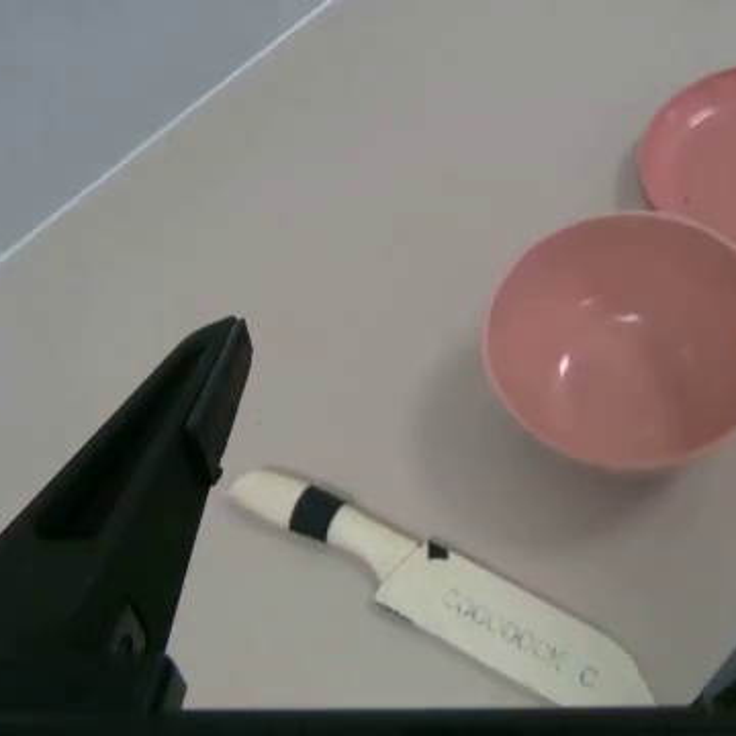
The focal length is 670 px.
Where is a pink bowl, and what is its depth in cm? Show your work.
Location: (632, 297)
Edge pixels: (609, 466), (643, 213)
Size in pixels = sqrt((643 - 609)^2 + (466 - 213)^2) = 255 px
True size ≈ 14.4 cm
Depth = focal length * true size / size in pixels = 670 * 14.4 / 255 = 37.8 cm
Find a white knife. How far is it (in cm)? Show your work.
Location: (528, 640)
Edge pixels: (424, 629), (462, 559)
Size in pixels = sqrt((462 - 424)^2 + (629 - 559)^2) = 80 px
True size ≈ 4.2 cm
Depth = focal length * true size / size in pixels = 670 * 4.2 / 80 = 35.2 cm
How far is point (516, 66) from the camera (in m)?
0.559
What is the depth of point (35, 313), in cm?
54.1
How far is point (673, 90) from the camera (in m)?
0.512
